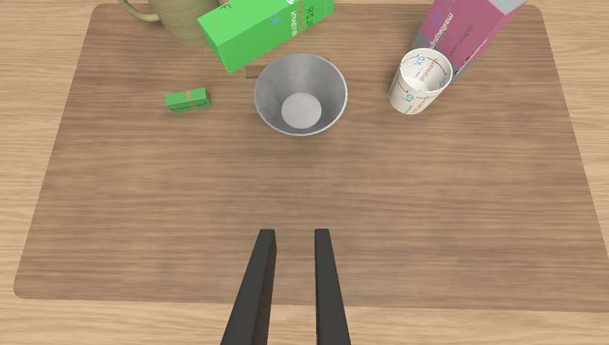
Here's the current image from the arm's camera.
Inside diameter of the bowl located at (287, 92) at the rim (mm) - 105 mm
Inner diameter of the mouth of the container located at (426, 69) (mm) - 57 mm
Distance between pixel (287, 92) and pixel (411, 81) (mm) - 167 mm
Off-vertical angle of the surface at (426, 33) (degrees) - 0°
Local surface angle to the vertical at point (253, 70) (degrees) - 90°
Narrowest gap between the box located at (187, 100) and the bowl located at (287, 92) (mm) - 71 mm
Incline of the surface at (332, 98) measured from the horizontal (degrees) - 58°
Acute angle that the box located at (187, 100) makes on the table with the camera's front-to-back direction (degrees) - 82°
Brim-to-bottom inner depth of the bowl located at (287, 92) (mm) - 42 mm
